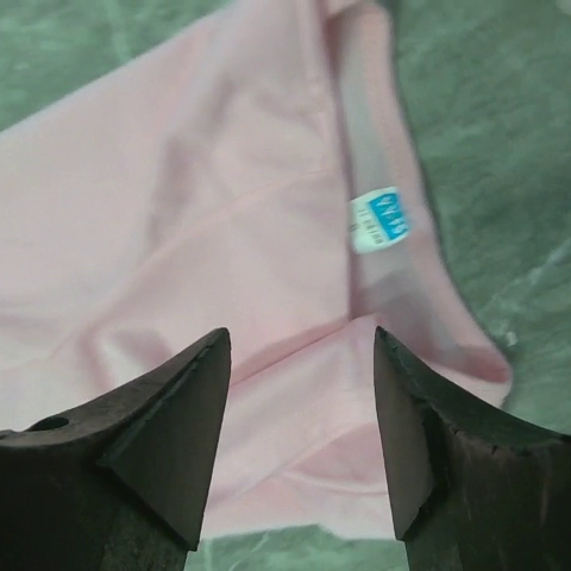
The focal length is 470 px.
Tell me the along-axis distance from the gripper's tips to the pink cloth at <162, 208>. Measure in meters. About 0.094 meters.
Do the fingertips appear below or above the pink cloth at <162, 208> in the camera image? Below.
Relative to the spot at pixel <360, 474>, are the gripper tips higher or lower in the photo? Higher.
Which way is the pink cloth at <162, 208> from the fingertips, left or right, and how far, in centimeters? 7.2 centimeters to the left.
